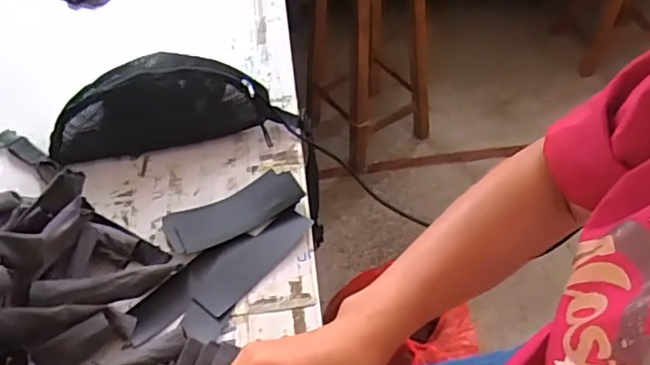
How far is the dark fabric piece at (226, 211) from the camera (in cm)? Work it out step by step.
Edge pixels: (166, 240), (298, 183)
True span: about 16.8 cm
Span in pixels = sqrt((298 - 166)^2 + (240 - 183)^2) = 144 px
Focal length: about 560 px
Depth = focal length * true span / span in pixels = 560 * 16.8 / 144 = 65.3 cm
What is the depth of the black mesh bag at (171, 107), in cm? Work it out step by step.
Edge pixels: (50, 139), (268, 92)
True span: about 29.7 cm
Span in pixels = sqrt((268 - 50)^2 + (139 - 92)^2) = 223 px
Depth = focal length * true span / span in pixels = 560 * 29.7 / 223 = 74.6 cm
